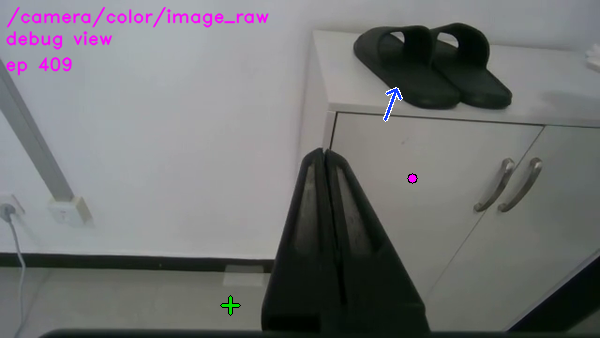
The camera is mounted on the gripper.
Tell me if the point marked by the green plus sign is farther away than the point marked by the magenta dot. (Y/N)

Y.

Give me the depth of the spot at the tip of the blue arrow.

259 mm.

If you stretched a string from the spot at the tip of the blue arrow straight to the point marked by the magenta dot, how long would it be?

88 mm.

